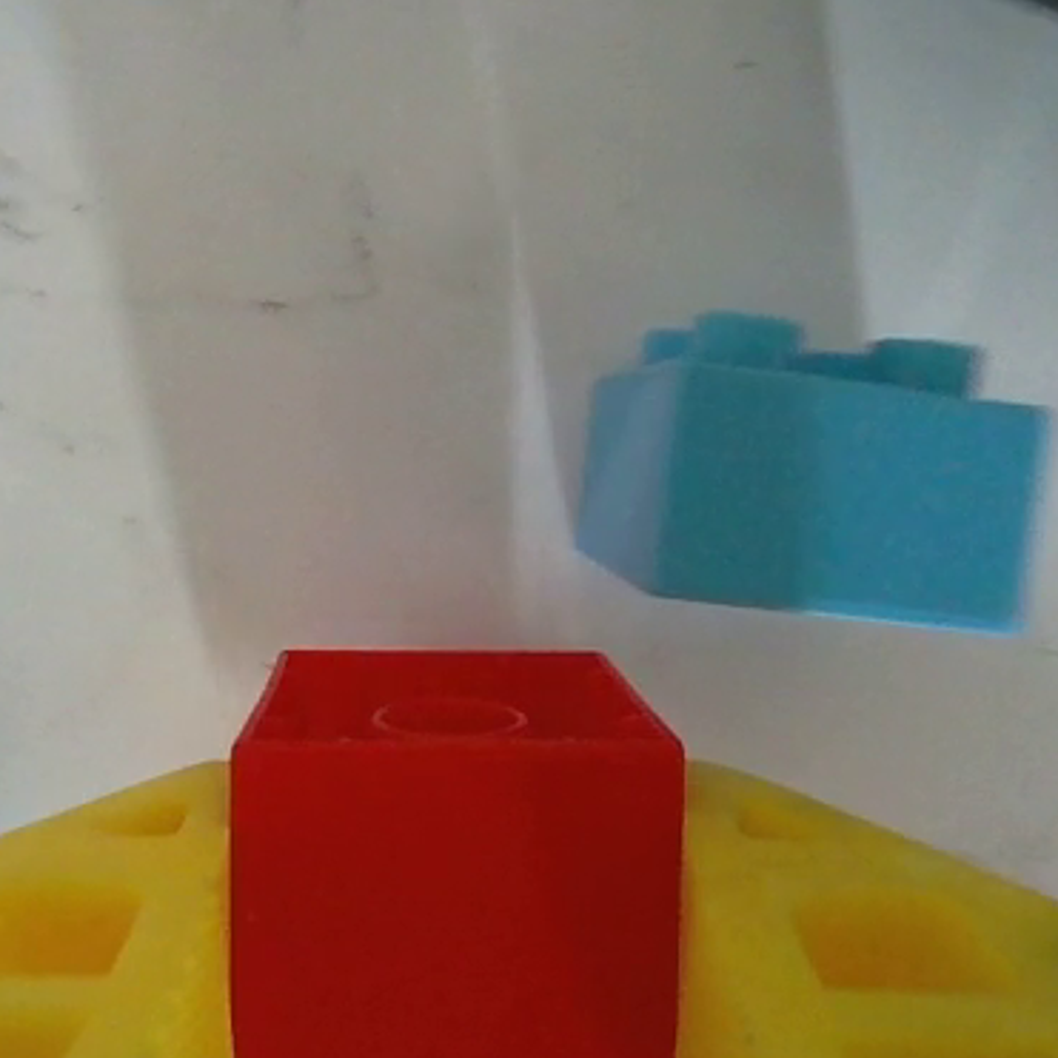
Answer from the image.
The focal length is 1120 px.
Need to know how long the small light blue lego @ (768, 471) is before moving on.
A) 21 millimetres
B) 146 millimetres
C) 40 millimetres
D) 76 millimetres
C
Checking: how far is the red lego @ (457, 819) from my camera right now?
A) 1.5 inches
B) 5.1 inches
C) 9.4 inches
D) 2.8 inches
D
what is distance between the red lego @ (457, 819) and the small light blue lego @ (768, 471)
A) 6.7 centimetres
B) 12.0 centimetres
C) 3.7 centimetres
C
